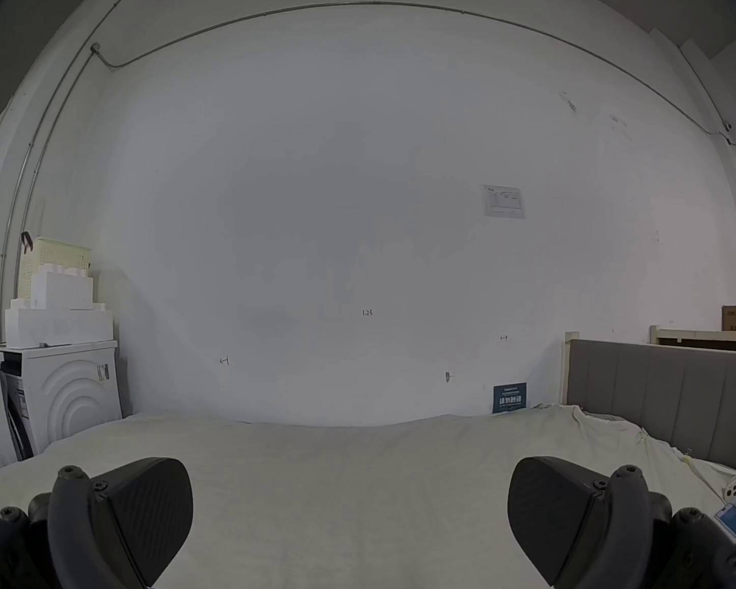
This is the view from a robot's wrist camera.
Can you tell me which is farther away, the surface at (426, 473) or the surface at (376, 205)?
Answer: the surface at (376, 205)
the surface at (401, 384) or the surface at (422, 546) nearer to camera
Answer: the surface at (422, 546)
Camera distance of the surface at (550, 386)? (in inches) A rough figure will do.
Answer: roughly 47 inches
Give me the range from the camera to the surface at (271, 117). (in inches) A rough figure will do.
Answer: roughly 50 inches
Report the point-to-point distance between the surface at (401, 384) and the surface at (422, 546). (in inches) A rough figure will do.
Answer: roughly 31 inches
